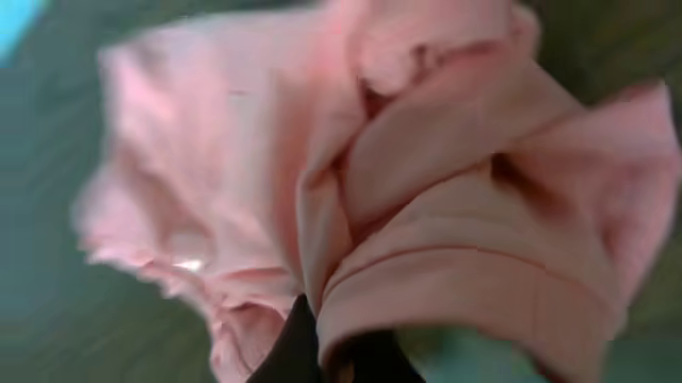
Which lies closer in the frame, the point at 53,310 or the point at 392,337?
the point at 392,337

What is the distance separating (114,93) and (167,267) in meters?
0.119

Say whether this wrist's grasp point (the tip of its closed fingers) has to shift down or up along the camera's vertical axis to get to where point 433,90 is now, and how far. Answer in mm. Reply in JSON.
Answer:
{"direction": "up", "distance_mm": 70}

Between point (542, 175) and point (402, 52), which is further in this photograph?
point (402, 52)

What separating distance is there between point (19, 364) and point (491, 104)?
0.337m

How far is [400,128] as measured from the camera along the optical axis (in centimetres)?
12.1

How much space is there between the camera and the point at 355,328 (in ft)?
0.227

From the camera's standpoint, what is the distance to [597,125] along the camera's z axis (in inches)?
4.06

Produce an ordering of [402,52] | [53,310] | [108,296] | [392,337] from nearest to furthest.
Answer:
[392,337], [402,52], [108,296], [53,310]

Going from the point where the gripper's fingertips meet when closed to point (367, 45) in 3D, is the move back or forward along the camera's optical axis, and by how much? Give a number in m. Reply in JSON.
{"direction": "forward", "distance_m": 0.040}

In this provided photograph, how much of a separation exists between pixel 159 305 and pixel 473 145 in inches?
6.94

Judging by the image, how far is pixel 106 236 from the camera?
0.663 feet

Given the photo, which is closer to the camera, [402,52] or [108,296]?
[402,52]

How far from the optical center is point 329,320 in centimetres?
7.3

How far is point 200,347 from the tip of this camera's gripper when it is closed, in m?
0.110

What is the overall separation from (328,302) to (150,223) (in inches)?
5.81

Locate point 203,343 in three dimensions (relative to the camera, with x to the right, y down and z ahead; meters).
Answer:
(-0.067, 0.076, 0.169)

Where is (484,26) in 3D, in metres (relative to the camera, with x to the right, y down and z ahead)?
(0.051, -0.057, 0.119)

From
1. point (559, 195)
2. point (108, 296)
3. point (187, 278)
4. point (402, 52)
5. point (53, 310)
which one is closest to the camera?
point (559, 195)

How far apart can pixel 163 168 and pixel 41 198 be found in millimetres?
135

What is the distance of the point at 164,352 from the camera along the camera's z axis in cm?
18.1

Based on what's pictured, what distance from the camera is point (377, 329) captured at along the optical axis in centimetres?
7.1

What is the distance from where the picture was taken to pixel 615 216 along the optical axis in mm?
102

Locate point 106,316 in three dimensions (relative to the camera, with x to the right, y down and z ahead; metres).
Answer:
(-0.138, 0.076, 0.204)

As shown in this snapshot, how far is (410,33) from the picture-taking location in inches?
5.02

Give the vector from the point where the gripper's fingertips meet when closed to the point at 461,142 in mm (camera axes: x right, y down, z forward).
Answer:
(40, -50, 16)

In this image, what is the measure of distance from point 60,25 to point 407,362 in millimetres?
333
